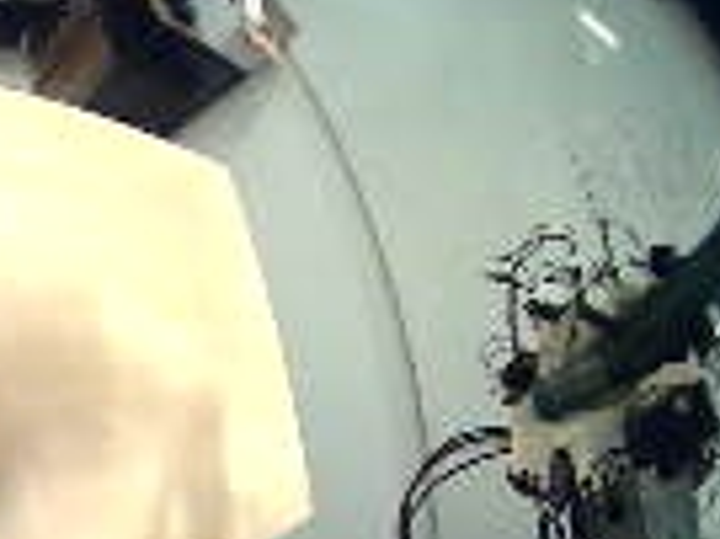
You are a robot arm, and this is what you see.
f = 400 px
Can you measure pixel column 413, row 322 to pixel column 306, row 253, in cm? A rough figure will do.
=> 39 centimeters
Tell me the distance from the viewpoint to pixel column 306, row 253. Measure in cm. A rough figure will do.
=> 134 centimeters
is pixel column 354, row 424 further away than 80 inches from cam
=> no
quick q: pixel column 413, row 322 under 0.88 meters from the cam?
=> no
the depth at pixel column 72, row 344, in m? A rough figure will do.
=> 0.36 meters
